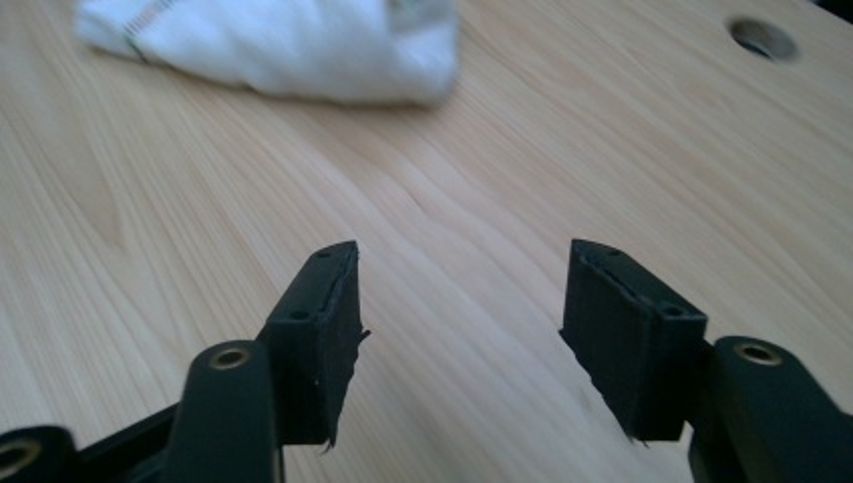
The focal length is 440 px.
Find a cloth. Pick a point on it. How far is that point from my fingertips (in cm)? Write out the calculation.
Where the fingertips would meet: at (460, 266), depth ~ 11.2 cm
Cloth: at (347, 51), depth ~ 19.7 cm
Forward = object depth - fingertip depth = 19.7 - 11.2 = 8.5 cm
Right of the fingertips ~ -4.4 cm
Down from the fingertips ~ -9.2 cm
Total distance = sqrt(forward**2 + right**2 + down**2) = sqrt(8.5**2 + (-4.4)**2 + (-9.2)**2) = 13.3 cm
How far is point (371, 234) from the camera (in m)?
0.184
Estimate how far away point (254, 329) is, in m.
0.157
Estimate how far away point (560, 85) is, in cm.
25.0
